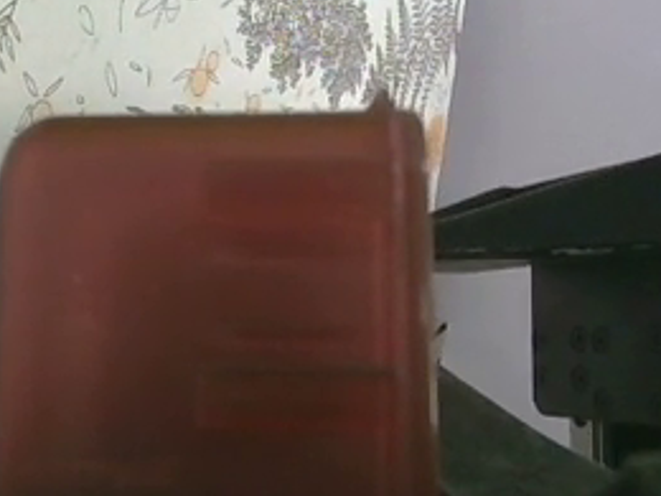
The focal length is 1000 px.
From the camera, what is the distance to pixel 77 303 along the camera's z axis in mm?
69

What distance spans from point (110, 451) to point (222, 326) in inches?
0.44

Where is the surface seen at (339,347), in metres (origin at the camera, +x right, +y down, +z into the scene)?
(0.000, 0.007, 0.069)

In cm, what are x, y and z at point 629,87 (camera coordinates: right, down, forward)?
(19.1, -10.4, 65.3)

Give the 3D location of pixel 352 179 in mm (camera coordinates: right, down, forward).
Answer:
(1, -5, 70)

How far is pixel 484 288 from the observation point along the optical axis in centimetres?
73.2

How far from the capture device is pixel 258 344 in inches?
2.70

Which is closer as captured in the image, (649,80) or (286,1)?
(286,1)

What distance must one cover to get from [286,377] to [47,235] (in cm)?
1.9

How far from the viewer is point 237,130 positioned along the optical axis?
7.1 centimetres

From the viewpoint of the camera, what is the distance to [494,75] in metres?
0.682

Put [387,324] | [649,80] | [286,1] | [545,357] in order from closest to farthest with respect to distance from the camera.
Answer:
[387,324]
[545,357]
[286,1]
[649,80]

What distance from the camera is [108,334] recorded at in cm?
6.9

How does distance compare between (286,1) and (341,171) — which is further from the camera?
(286,1)

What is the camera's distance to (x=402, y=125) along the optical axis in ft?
0.235

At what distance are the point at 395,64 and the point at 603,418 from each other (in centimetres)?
34.6

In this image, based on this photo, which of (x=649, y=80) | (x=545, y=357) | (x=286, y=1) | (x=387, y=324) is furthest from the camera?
(x=649, y=80)

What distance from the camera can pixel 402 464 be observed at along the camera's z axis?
0.068 m

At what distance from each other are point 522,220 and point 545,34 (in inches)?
18.77

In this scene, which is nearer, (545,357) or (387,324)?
(387,324)

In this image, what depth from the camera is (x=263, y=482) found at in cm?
6.7
